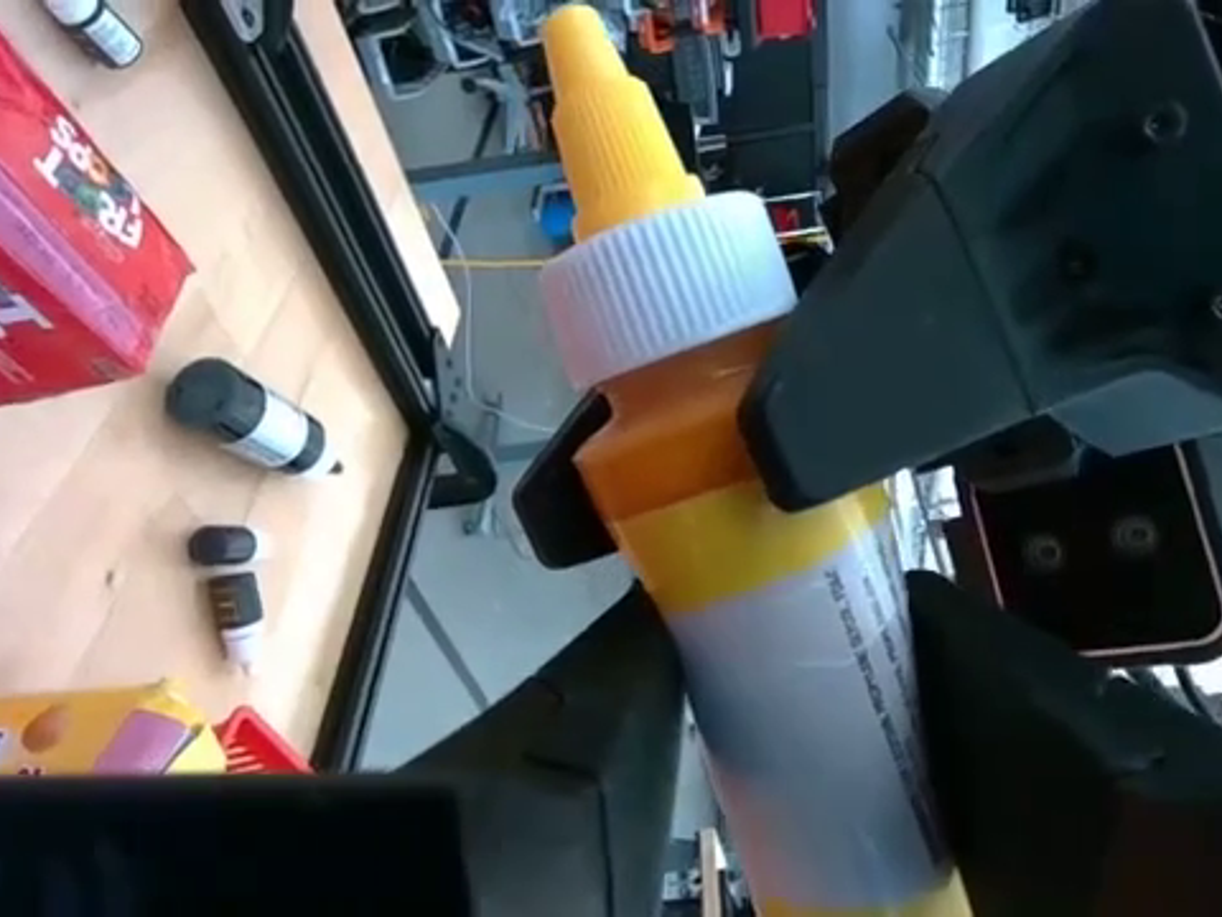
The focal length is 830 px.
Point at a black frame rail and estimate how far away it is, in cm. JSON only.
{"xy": [278, 126], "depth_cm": 46.2}
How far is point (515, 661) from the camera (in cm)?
324.0
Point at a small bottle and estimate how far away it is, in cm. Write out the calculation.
Location: (222, 403)
Edges: (240, 454), (274, 394)
Size in pixels = √((274 - 240)² + (454 - 394)²) = 69 px
Actual size ≈ 3.3 cm
Depth = focal length · actual size / size in pixels = 830 · 3.3 / 69 = 39.7 cm
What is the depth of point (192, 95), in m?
0.417
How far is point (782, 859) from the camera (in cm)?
8.9
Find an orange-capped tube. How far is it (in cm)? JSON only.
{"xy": [668, 294], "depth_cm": 8.2}
